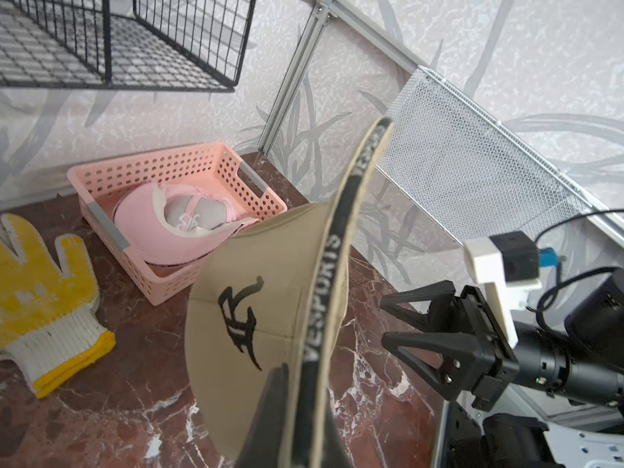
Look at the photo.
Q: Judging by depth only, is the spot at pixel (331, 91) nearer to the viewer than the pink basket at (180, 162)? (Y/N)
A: N.
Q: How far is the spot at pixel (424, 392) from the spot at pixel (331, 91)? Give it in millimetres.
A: 679 mm.
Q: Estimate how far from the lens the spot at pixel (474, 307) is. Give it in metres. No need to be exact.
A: 0.28 m.
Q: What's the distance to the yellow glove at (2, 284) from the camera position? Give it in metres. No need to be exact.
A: 0.28 m.
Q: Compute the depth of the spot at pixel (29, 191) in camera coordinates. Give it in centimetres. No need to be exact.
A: 38 cm.
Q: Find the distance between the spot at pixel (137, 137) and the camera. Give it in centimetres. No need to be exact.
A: 48 cm.
